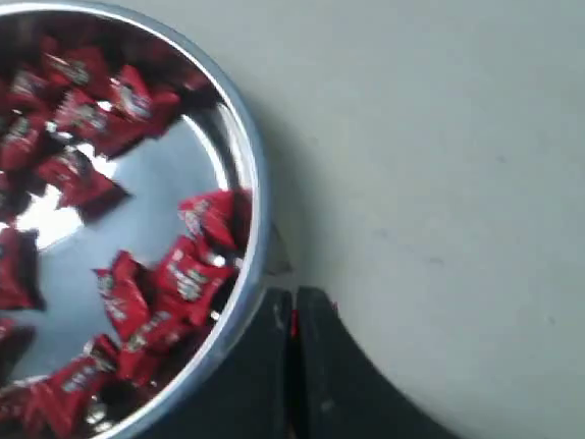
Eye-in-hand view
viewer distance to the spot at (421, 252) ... 270 millimeters
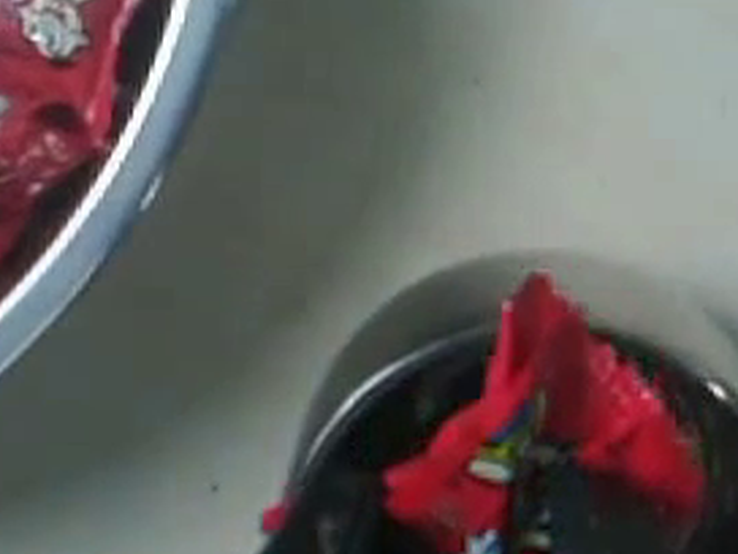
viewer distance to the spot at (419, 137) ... 231 millimeters
